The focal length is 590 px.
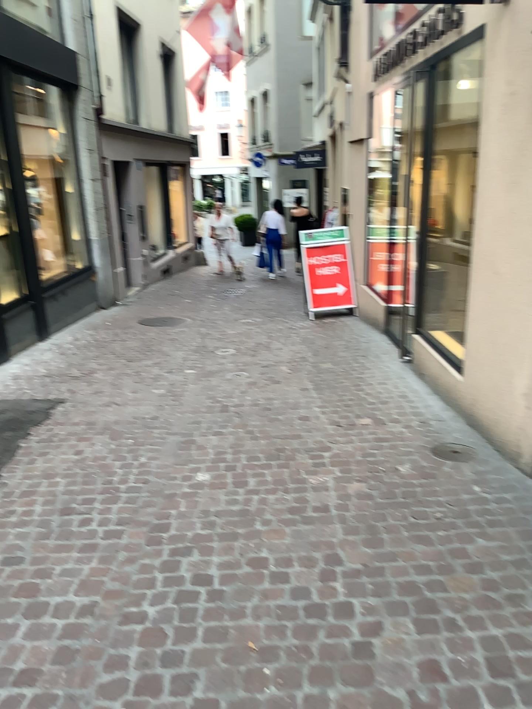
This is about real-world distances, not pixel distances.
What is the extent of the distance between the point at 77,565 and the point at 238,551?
0.70 m

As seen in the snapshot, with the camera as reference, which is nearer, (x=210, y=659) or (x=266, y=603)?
(x=210, y=659)

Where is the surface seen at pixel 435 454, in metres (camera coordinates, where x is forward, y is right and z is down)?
(3.51, 1.02, 0.64)

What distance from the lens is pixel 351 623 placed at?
83.7 inches

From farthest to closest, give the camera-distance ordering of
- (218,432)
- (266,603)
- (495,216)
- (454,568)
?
1. (218,432)
2. (495,216)
3. (454,568)
4. (266,603)

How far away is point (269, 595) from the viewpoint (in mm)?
2303

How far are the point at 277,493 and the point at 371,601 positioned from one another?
976 millimetres

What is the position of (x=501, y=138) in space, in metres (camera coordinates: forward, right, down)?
(3.19, 1.28, -1.13)

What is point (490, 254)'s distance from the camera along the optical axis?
3398 millimetres

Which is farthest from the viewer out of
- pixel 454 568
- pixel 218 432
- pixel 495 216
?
pixel 218 432

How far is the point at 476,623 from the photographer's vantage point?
82.2 inches

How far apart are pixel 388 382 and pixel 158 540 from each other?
2709 millimetres

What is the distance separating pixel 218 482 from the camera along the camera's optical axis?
3.29 metres

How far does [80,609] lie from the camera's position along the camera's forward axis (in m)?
2.27

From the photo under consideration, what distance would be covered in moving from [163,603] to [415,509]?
1.30 m

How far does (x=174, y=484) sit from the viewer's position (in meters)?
3.27

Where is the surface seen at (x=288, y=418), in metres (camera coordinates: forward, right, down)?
(4.23, 0.17, 0.51)

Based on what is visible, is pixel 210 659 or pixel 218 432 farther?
pixel 218 432

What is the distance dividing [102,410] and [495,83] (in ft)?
11.2

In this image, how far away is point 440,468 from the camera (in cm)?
333

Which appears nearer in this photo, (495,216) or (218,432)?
(495,216)

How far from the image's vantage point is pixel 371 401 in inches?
176

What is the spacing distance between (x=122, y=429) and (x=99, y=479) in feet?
2.56
